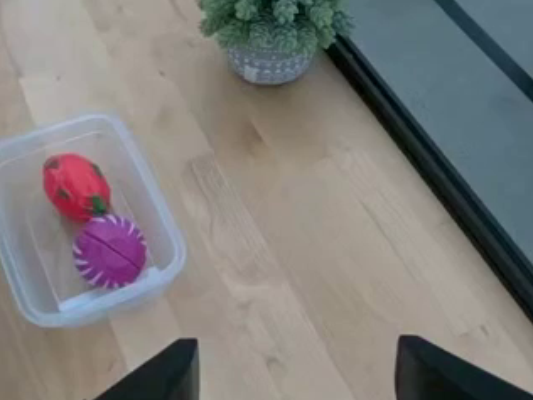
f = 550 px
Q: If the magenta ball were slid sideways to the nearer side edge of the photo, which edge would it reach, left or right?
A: Left.
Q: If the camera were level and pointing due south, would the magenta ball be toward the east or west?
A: East.
